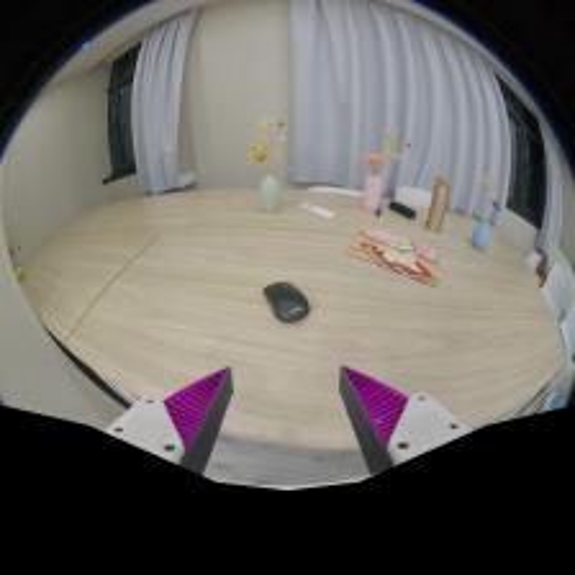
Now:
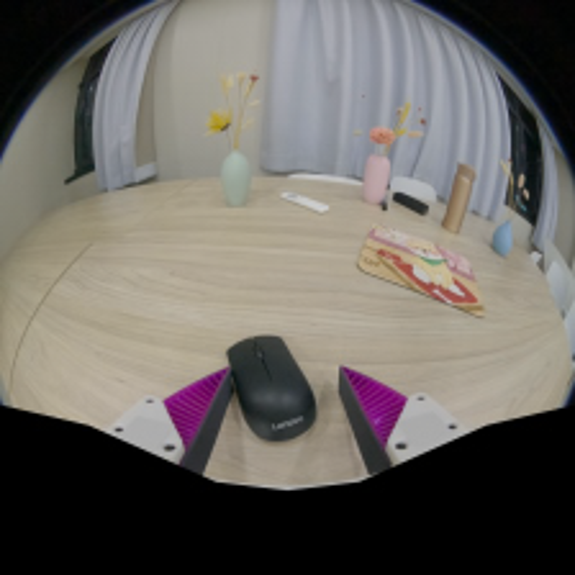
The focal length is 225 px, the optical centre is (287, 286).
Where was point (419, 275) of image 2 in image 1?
[388, 258]
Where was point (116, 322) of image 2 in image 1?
[200, 276]
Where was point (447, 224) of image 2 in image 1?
[430, 226]
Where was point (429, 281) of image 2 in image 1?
[395, 261]
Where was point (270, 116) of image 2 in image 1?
[294, 136]
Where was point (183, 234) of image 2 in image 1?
[236, 231]
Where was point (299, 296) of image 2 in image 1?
[308, 265]
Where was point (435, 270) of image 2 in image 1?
[402, 255]
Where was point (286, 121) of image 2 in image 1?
[307, 141]
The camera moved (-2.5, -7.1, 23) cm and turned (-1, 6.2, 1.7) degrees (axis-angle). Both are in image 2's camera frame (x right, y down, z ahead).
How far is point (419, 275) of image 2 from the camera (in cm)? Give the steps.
Same point in image 1: (388, 258)
Lens distortion: too large to triangulate
Depth ≈ 33.1 cm
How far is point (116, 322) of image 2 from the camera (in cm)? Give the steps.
Same point in image 1: (200, 276)
Lens distortion: too large to triangulate
Depth ≈ 22.8 cm
